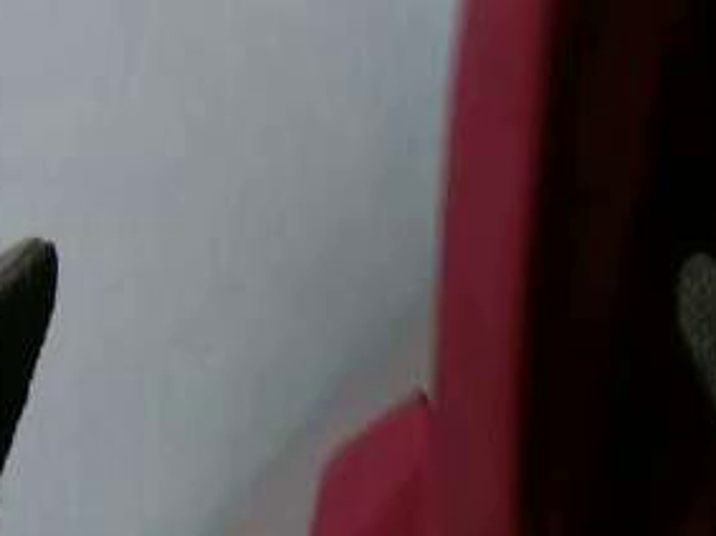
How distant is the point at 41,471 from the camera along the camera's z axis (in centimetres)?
48.1

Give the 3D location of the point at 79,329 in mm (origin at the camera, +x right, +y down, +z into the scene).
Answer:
(-171, 28, 493)

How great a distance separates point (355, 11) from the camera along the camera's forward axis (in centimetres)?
60.1

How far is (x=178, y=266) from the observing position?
0.527m

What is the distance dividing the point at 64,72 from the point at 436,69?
0.287m

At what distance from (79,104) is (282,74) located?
0.142m

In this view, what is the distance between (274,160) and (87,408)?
176mm

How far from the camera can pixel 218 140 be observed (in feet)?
1.776

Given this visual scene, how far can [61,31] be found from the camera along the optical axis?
0.485 meters

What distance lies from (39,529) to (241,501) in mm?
130

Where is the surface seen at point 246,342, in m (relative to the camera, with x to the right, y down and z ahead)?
(-0.076, 0.038, 0.554)

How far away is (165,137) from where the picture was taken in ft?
1.709

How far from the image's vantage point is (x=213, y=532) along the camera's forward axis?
1.762ft

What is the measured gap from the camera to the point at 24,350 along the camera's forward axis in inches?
4.41

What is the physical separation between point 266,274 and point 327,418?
3.33 inches

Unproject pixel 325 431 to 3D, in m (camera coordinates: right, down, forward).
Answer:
(-0.023, 0.082, 0.554)

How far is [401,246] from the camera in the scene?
2.058 feet

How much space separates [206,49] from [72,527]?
0.242m
